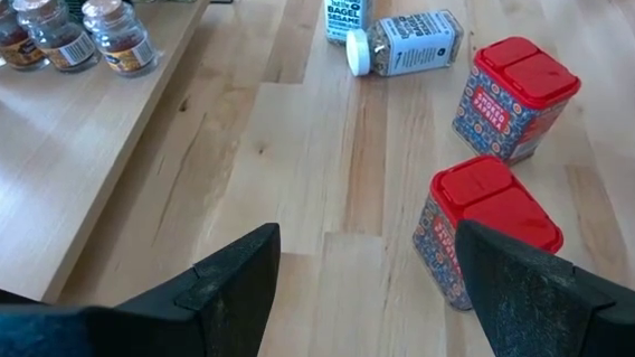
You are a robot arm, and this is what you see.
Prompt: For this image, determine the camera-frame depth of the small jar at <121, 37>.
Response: 0.293 metres

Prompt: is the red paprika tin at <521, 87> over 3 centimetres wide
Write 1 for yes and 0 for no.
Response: 1

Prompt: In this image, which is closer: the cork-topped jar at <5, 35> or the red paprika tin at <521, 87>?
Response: the red paprika tin

